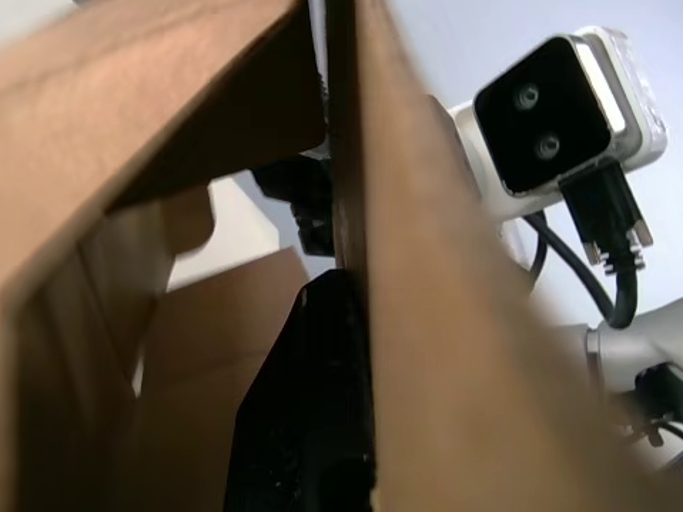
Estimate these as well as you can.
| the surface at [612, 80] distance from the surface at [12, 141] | 0.16 m |
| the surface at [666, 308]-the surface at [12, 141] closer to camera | the surface at [12, 141] |
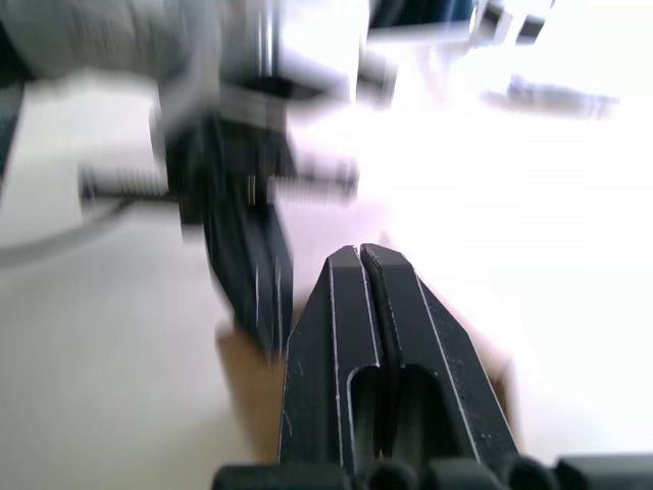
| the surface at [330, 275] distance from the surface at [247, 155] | 0.10 m |
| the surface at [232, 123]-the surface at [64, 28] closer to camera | the surface at [232, 123] |
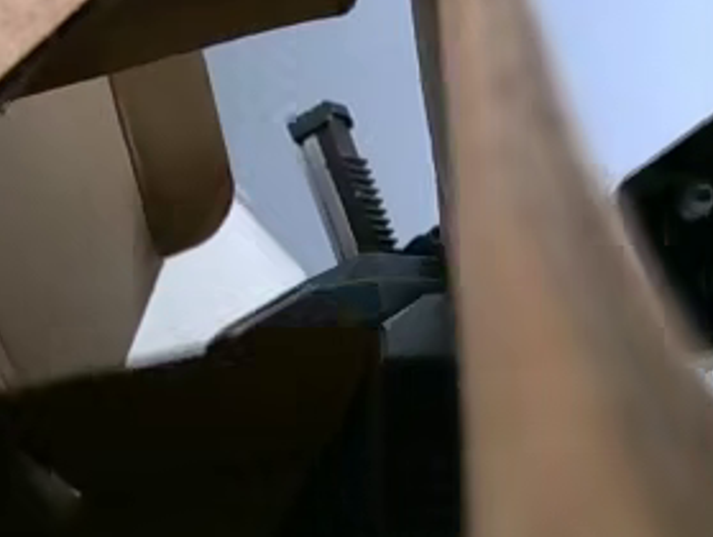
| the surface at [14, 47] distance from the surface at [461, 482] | 0.04 m |
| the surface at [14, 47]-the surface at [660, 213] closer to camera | the surface at [14, 47] |
